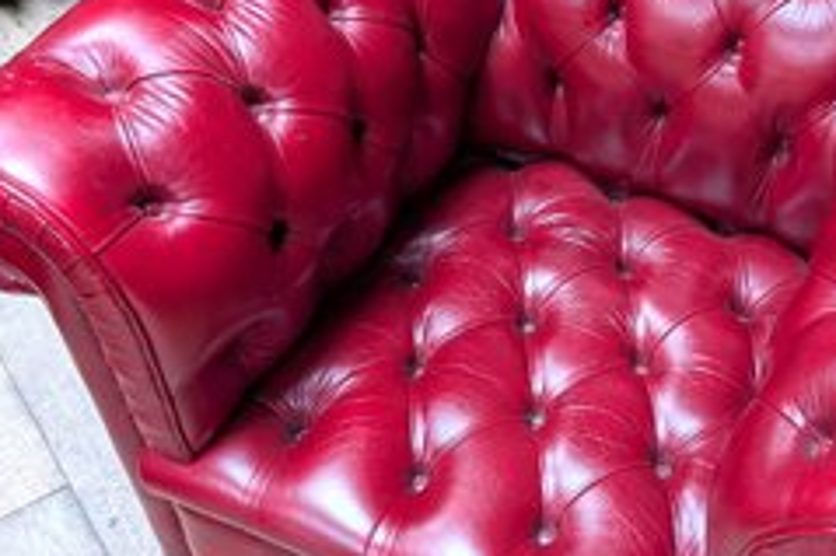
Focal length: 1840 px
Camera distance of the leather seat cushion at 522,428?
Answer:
Approximately 1.66 m.
